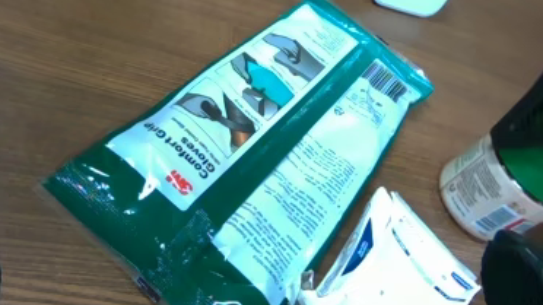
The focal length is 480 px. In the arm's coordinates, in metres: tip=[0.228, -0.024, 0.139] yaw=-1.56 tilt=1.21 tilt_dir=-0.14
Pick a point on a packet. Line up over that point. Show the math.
Packet: at (210, 191)
Where the gripper would land: below the picture
Gap right in the picture ≈ 0.038 m
Gap up in the picture ≈ 0.099 m
Picture right, in the arm's axes = (cos(yaw), sin(yaw)) = (cos(-1.56), sin(-1.56)) = (0.011, -1.000)
Picture up, in the arm's axes = (-sin(yaw), cos(yaw)) = (1.000, 0.011)
Move = gap right × picture right + gap up × picture up = 0.038 × (0.011, -1.000) + 0.099 × (1.000, 0.011) = (0.099, -0.037) m
Goal = tip + move = (0.228, -0.024) + (0.099, -0.037) = (0.327, -0.061) m
Length of the move = √(0.099² + (-0.037)²) = 0.106 m
Already lined up (within 0.02 m)? 0.106 ≥ 0.02, so no
